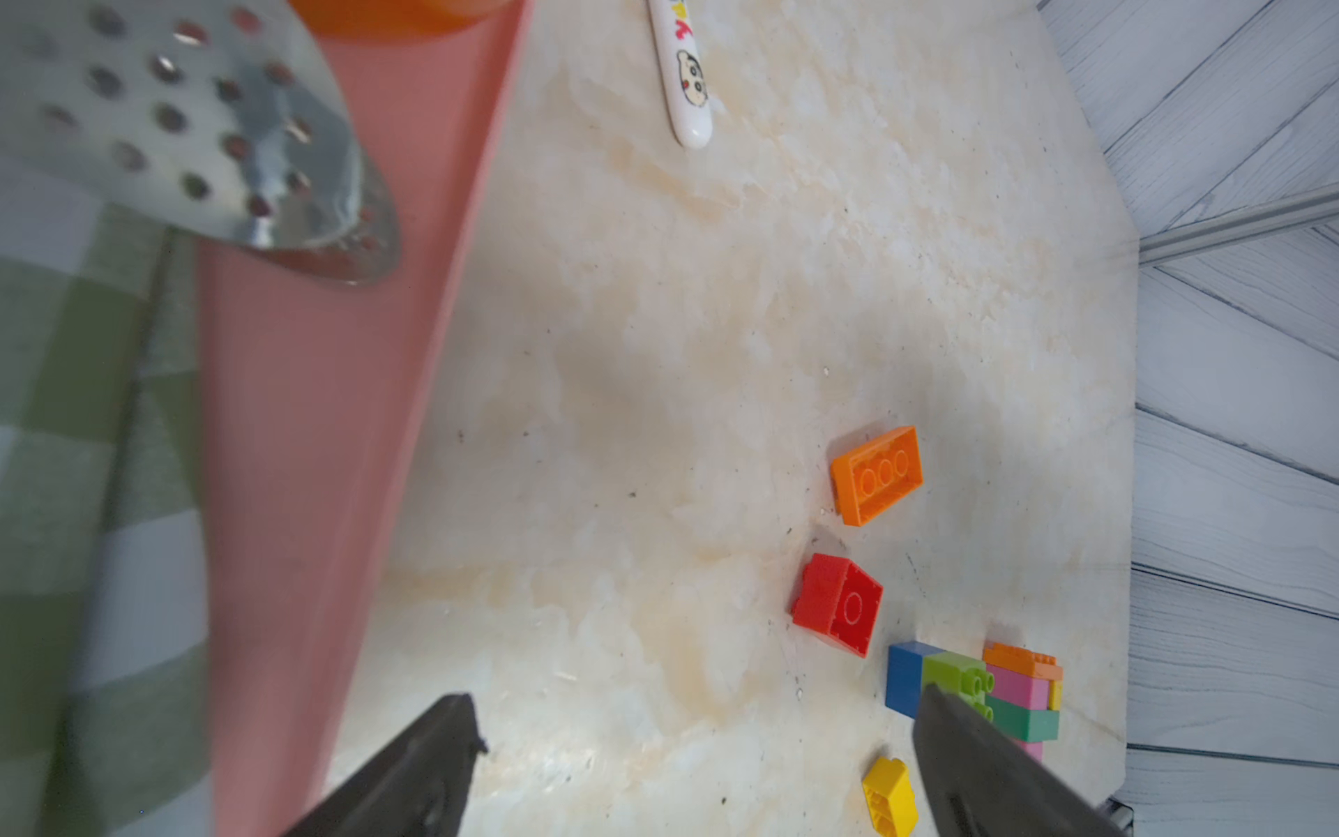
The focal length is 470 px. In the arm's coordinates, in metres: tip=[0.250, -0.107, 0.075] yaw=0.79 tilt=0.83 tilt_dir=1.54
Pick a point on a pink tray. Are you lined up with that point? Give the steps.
Pink tray: pixel (318, 358)
Going straight down, the gripper lands at: (554, 626)
Offset right in the picture ≈ -0.060 m
Offset up in the picture ≈ 0.071 m
Picture right, in the arm's axes = (cos(yaw), sin(yaw)) = (cos(0.79), sin(0.79)) = (0.704, 0.710)
Picture up, in the arm's axes = (-sin(yaw), cos(yaw)) = (-0.710, 0.704)
Move = offset right × picture right + offset up × picture up = -0.060 × (0.704, 0.710) + 0.071 × (-0.710, 0.704) = (-0.093, 0.007) m
Goal = tip + move = (0.250, -0.107) + (-0.093, 0.007) = (0.157, -0.100) m
Length of the move = √((-0.093)² + 0.007²) = 0.093 m
Lined up (within 0.02 m)? 0.093 ≥ 0.02, so no
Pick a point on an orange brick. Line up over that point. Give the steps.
Orange brick: pixel (876, 475)
Going straight down, the gripper lands at: (554, 626)
Offset right in the picture ≈ 0.159 m
Offset up in the picture ≈ 0.044 m
Picture right, in the arm's axes = (cos(yaw), sin(yaw)) = (cos(0.79), sin(0.79)) = (0.704, 0.710)
Picture up, in the arm's axes = (-sin(yaw), cos(yaw)) = (-0.710, 0.704)
Move = offset right × picture right + offset up × picture up = 0.159 × (0.704, 0.710) + 0.044 × (-0.710, 0.704) = (0.081, 0.144) m
Goal = tip + move = (0.250, -0.107) + (0.081, 0.144) = (0.331, 0.037) m
Length of the move = √(0.081² + 0.144²) = 0.165 m
Lined up already (within 0.02 m)? 0.165 ≥ 0.02, so no
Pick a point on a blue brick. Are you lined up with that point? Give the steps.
Blue brick: pixel (909, 655)
Going straight down, the gripper lands at: (554, 626)
Offset right in the picture ≈ 0.193 m
Offset up in the picture ≈ -0.047 m
Picture right, in the arm's axes = (cos(yaw), sin(yaw)) = (cos(0.79), sin(0.79)) = (0.704, 0.710)
Picture up, in the arm's axes = (-sin(yaw), cos(yaw)) = (-0.710, 0.704)
Move = offset right × picture right + offset up × picture up = 0.193 × (0.704, 0.710) + (-0.047) × (-0.710, 0.704) = (0.169, 0.104) m
Goal = tip + move = (0.250, -0.107) + (0.169, 0.104) = (0.419, -0.003) m
Length of the move = √(0.169² + 0.104²) = 0.198 m
Lined up (within 0.02 m)? 0.198 ≥ 0.02, so no
